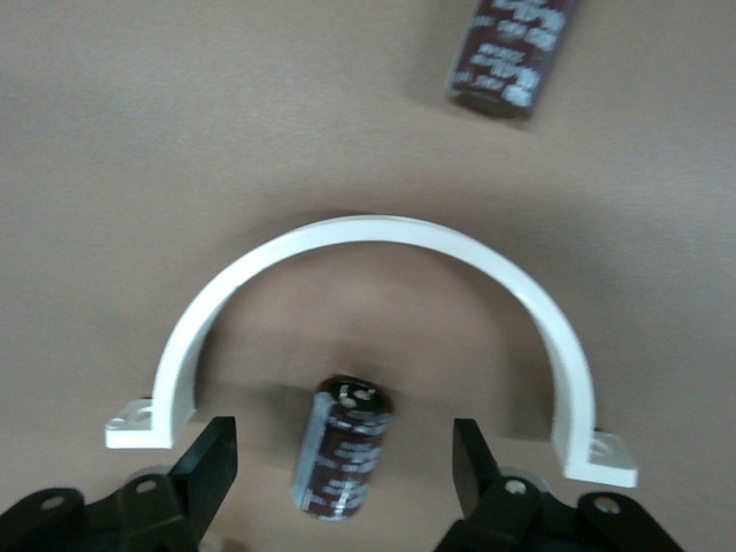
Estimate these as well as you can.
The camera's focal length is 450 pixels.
Distance, the white curved clamp at <380, 236> to point <86, 442>?
15.9 centimetres

How far does the camera sit from the white curved clamp at <380, 236>?
14.6 centimetres

Tell me how far into the scene point <665, 101> sits, measured from the camera.
15.4 centimetres

Tell me the distance from the camera to point <566, 278>.
17.0 centimetres

What depth does the camera see point <347, 462> at?
16.2 centimetres

the depth at point <377, 56>?
15.4 centimetres

Camera-to-point <86, 442> range?
19.2 centimetres

